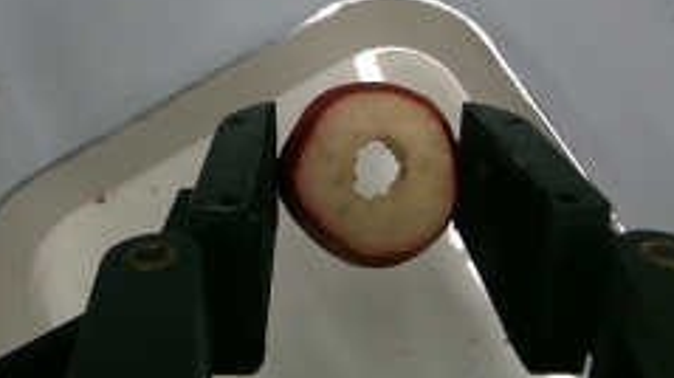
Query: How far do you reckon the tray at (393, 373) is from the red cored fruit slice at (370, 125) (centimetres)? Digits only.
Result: 9.1
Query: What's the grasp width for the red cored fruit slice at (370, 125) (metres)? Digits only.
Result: 0.023
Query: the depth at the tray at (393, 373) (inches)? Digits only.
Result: 5.8
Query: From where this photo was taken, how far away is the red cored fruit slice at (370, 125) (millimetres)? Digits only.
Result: 83
